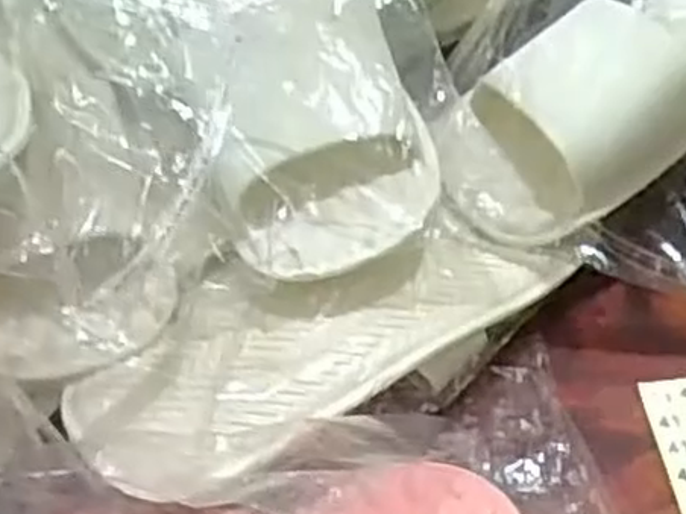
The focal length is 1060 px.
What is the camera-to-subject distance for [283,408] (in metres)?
0.415

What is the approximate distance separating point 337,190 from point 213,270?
6.4cm

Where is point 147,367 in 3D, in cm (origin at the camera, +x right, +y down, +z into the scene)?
(-7.8, 4.5, 43.4)

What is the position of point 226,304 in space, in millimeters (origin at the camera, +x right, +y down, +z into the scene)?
(-49, 20, 454)

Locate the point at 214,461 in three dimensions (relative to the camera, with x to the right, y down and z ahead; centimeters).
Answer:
(-4.8, 7.7, 39.9)

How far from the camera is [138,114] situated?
472 mm

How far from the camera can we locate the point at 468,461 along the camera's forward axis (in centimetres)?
44.0

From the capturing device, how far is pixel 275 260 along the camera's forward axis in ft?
1.471

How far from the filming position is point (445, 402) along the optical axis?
1.510 feet

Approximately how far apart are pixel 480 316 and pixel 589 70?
4.50 inches

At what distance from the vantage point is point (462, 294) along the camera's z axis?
0.458m

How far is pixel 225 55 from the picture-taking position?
45.4 cm

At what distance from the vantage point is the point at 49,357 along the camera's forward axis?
1.418ft

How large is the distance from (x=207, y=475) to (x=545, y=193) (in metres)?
0.203

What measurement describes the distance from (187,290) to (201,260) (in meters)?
0.014

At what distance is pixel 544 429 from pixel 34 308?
0.221 m

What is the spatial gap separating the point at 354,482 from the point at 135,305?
0.386ft

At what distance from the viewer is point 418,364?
1.441ft
